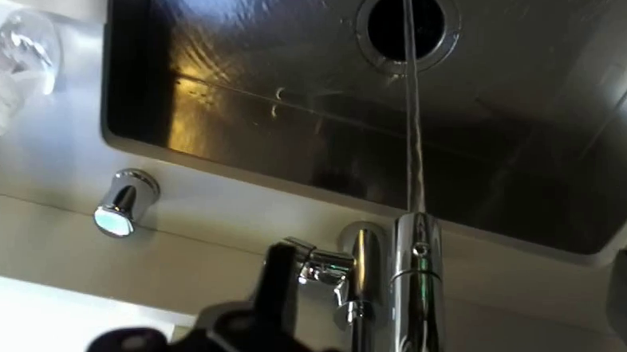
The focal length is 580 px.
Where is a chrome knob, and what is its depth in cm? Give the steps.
Location: (127, 201)
Endpoints: (103, 231), (147, 172)
Span in pixels = √((147 - 103)² + (231 - 172)²) = 74 px
True span ≈ 7.1 cm
Depth = focal length × true span / span in pixels = 580 × 7.1 / 74 = 55.6 cm
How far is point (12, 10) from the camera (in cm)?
46.8
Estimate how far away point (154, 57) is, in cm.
68.7
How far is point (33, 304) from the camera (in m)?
0.572
